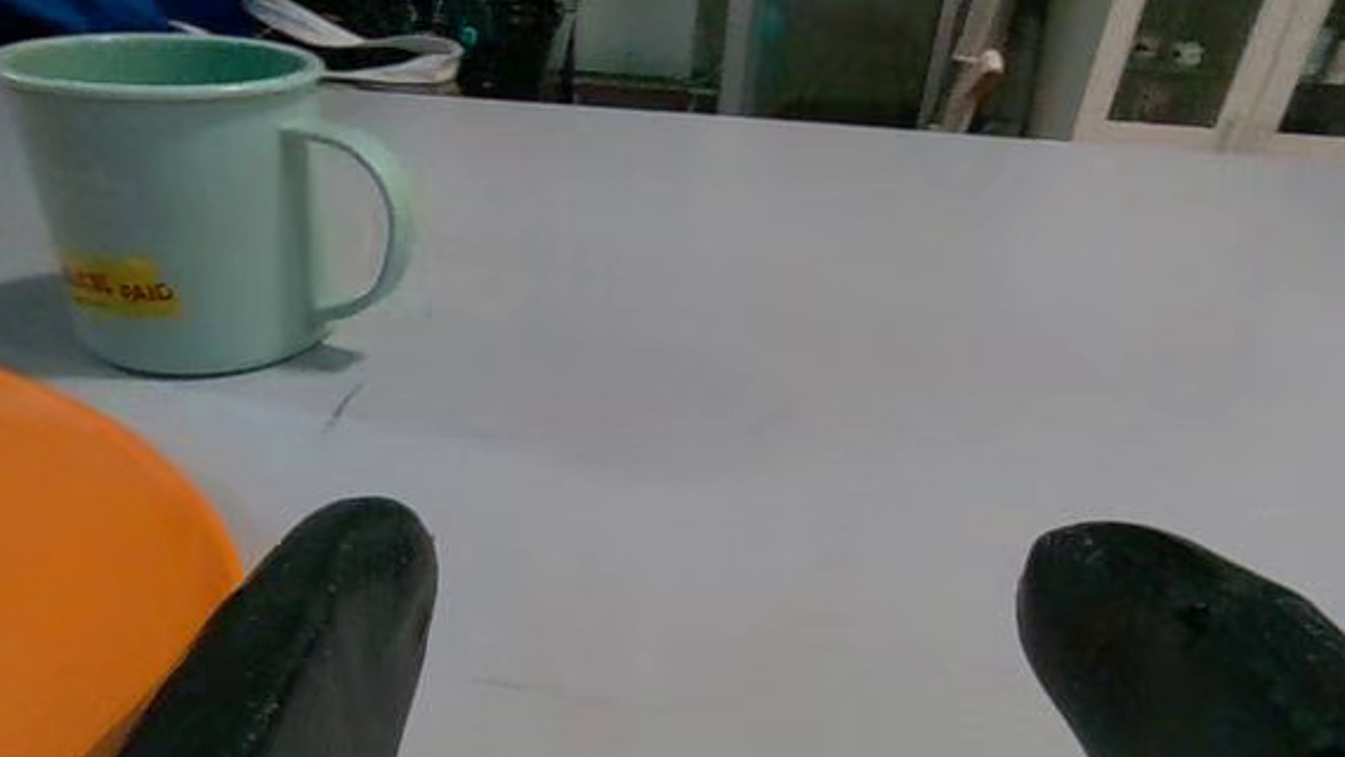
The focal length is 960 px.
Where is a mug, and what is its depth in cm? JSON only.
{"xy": [187, 201], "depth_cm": 24.6}
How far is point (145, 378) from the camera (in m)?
0.272
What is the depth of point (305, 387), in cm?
27.3
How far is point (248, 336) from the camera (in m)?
0.273
